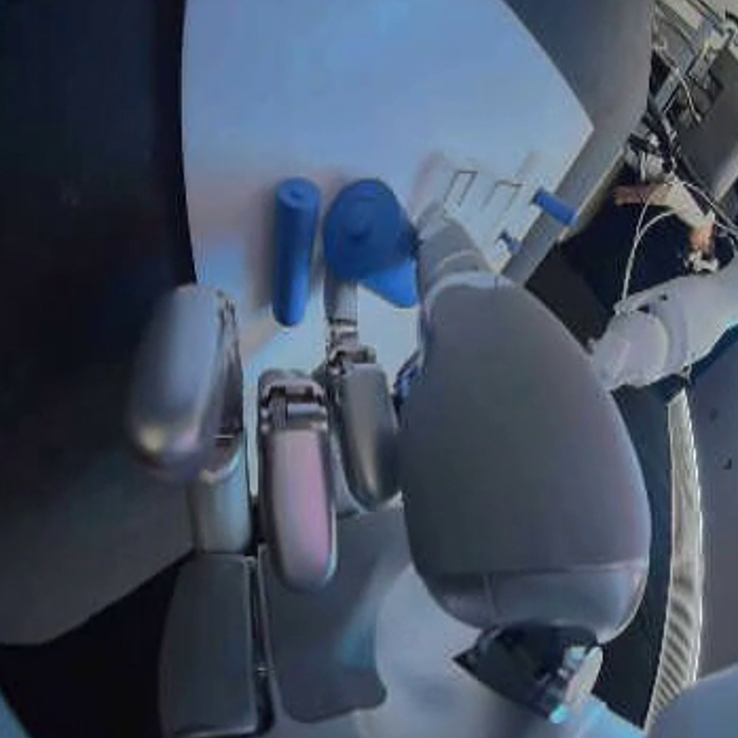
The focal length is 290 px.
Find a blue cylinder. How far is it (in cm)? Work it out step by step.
Position in the image: (292, 244)
Edges: (283, 324), (299, 179)
Size in the image = √((299 − 283)² + (324 − 179)²) = 146 px
Real size ≈ 4.7 cm
Depth = focal length × real size / size in the image = 290 × 4.7 / 146 = 9.3 cm
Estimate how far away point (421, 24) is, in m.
0.073
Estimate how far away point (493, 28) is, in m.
0.090
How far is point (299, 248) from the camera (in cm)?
8.7
